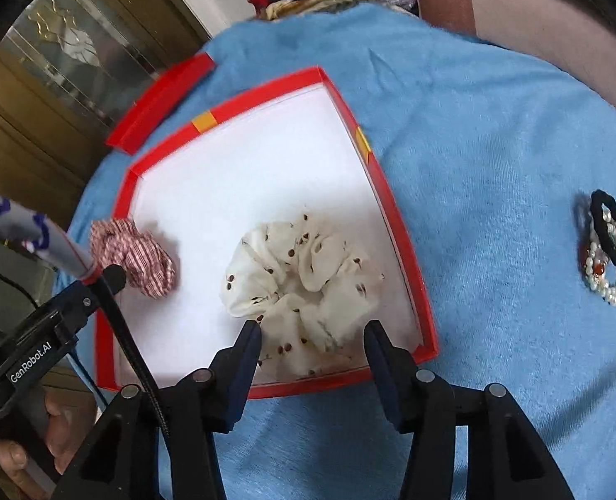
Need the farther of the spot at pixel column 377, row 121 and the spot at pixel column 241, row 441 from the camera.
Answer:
spot at pixel column 377, row 121
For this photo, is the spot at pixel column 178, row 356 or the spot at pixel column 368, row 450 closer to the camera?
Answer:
spot at pixel column 368, row 450
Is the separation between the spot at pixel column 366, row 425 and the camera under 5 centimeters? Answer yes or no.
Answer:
no
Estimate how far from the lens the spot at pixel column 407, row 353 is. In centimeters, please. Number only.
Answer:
8.5
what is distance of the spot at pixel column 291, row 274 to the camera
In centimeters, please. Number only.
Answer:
13.0
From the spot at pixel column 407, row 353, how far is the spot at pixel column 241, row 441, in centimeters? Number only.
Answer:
11.8
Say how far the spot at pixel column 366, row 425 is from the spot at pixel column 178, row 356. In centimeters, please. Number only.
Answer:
13.5
